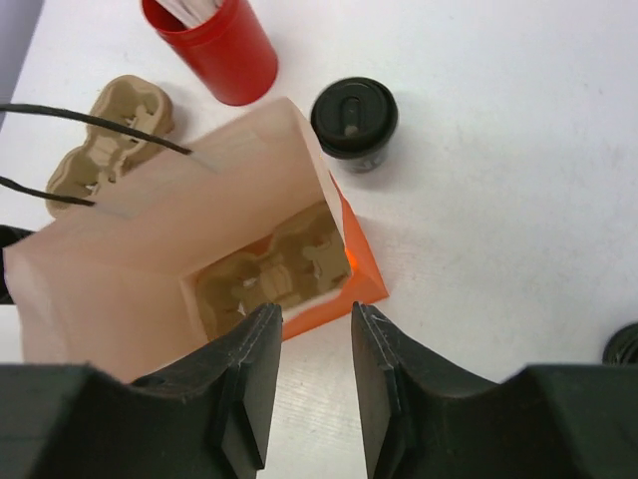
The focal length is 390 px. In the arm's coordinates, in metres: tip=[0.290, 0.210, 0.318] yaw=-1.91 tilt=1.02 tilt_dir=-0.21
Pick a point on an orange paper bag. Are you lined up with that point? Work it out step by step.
Orange paper bag: pixel (209, 235)
Where the gripper would land if lowered straight down: (370, 290)
Gap right in the picture ≈ -0.144 m
Gap up in the picture ≈ 0.052 m
Picture right, in the arm's axes = (cos(yaw), sin(yaw)) = (cos(-1.91), sin(-1.91)) = (-0.333, -0.943)
Picture up, in the arm's axes = (-sin(yaw), cos(yaw)) = (0.943, -0.333)
Move = gap right * picture right + gap up * picture up = -0.144 * (-0.333, -0.943) + 0.052 * (0.943, -0.333) = (0.097, 0.118) m
Goal = tip + move = (0.290, 0.210) + (0.097, 0.118) = (0.387, 0.328) m
Length of the move = sqrt(0.097^2 + 0.118^2) = 0.153 m
Lined up (within 0.02 m)? 0.153 >= 0.02, so no
